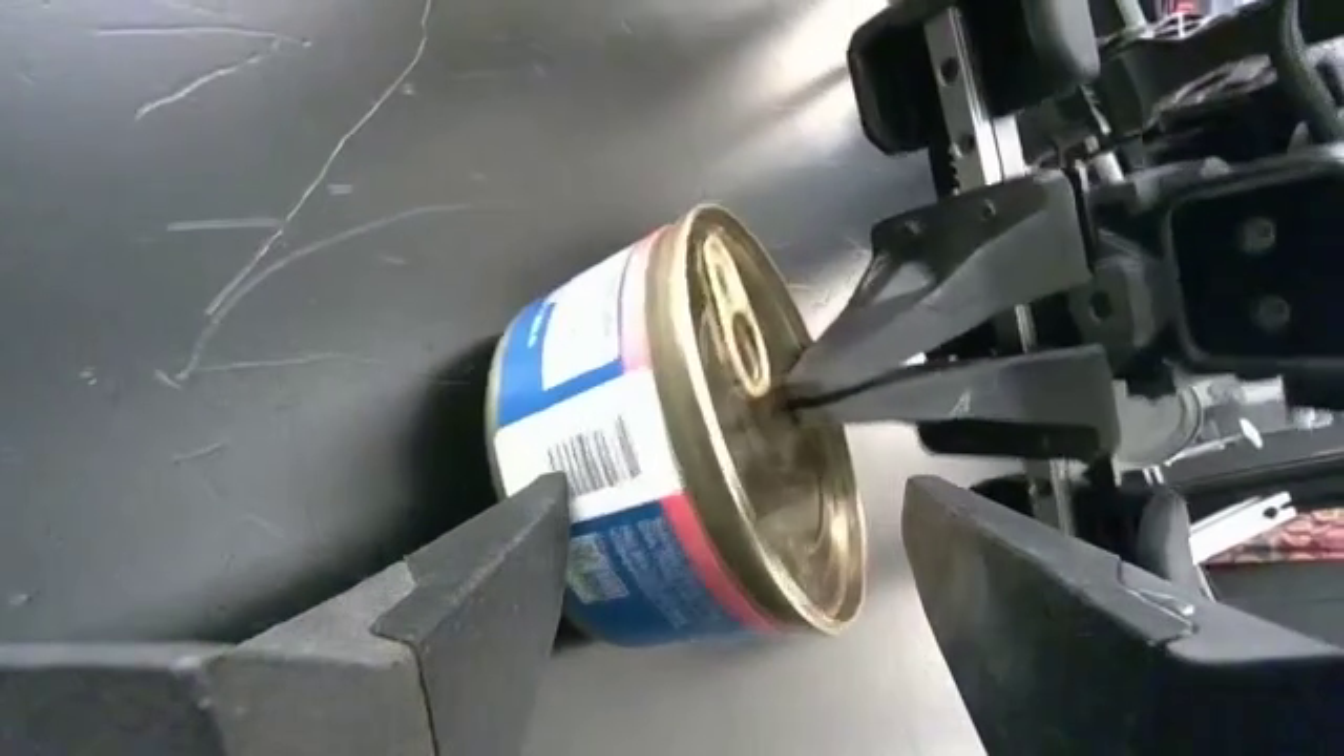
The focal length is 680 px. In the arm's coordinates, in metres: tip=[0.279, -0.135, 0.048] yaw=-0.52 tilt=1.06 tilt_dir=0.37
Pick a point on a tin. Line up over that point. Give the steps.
Tin: pixel (631, 484)
Going straight down, the gripper lands at: (740, 503)
Offset right in the image ~ -0.015 m
Offset up in the image ~ 0.003 m
Image right, in the arm's axes = (cos(yaw), sin(yaw)) = (cos(-0.52), sin(-0.52)) = (0.868, -0.497)
Image up, in the arm's axes = (-sin(yaw), cos(yaw)) = (0.497, 0.868)
Move = offset right * image right + offset up * image up = -0.015 * (0.868, -0.497) + 0.003 * (0.497, 0.868) = (-0.012, 0.010) m
New position = tip + move = (0.279, -0.135) + (-0.012, 0.010) = (0.267, -0.125) m
Distance to move = sqrt((-0.012)**2 + 0.010**2) = 0.016 m
Lined up before moving (within 0.02 m)? 0.016 < 0.02, so yes
